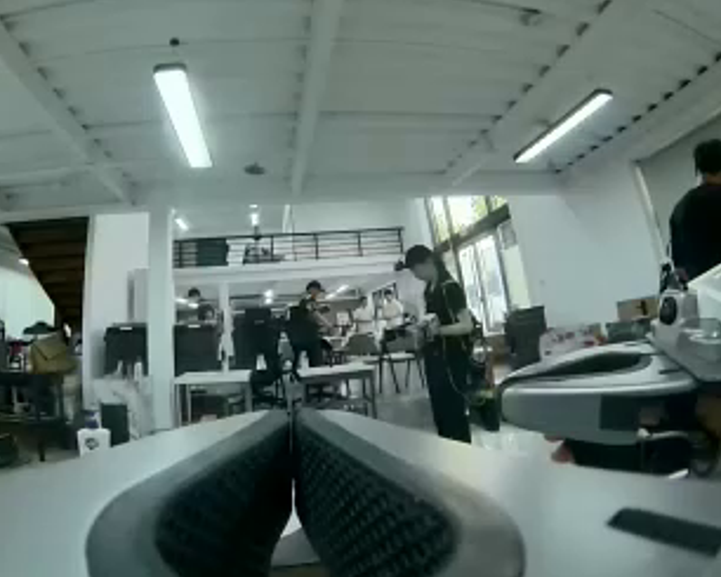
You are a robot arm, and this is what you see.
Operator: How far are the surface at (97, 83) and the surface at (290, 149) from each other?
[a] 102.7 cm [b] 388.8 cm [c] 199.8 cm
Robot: [c]
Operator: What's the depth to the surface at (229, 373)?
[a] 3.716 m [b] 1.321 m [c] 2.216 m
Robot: [a]
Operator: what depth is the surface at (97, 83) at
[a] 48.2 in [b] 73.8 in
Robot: [b]
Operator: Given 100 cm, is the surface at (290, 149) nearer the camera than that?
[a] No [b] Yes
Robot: [a]
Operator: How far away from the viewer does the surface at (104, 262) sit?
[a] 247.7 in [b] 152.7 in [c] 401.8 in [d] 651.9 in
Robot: [b]
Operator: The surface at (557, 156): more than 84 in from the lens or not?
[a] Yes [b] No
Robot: [a]
